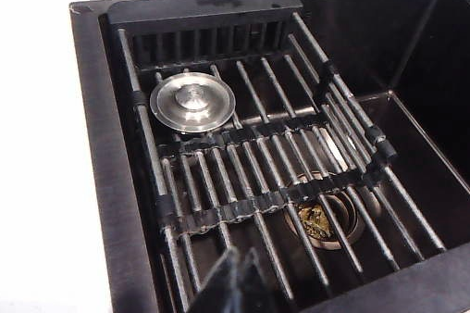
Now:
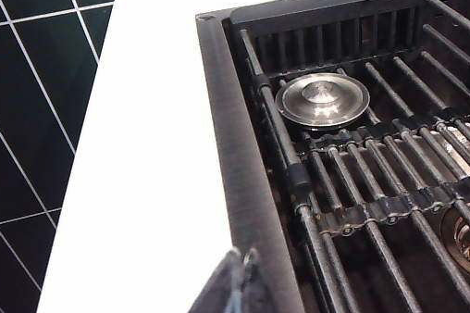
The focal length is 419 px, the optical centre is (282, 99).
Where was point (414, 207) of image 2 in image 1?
[257, 210]
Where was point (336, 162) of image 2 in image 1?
[200, 166]
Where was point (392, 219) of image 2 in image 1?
[239, 219]
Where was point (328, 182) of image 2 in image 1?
[192, 186]
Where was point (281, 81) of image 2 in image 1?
[157, 74]
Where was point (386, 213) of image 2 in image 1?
[235, 215]
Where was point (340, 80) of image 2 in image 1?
[212, 82]
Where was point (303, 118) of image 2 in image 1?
[175, 122]
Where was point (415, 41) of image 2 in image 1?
[281, 46]
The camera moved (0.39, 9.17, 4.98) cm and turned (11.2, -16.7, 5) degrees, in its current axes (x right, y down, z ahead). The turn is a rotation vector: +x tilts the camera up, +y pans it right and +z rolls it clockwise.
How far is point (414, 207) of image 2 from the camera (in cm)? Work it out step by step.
Match in image 1: (257, 210)
Lens distortion: small
Without the rotation = (257, 210) rotated by (-11.2, 16.7, -5) degrees = (399, 306)
Disparity in y = 306 - 207 = 99 px
Pixels from centre = 306 - 99 = 207 px
Depth = (focal length * move down - pixels from centre * move ahead) / disparity = (419 * 9.17 - 207 * 4.98) / 99 = (3842.23 - 1030.86) / 99 = 2811.37 / 99 = 28.4 cm
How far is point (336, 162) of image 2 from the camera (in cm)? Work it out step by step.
Match in image 1: (200, 166)
Lens distortion: small
Without the rotation = (200, 166) rotated by (-11.2, 16.7, -5) degrees = (333, 255)
Disparity in y = 255 - 162 = 93 px
Pixels from centre = 255 - 99 = 156 px
Depth = (focal length * move down - pixels from centre * move ahead) / disparity = (419 * 9.17 - 156 * 4.98) / 93 = (3842.23 - 776.88) / 93 = 3065.35 / 93 = 33.0 cm
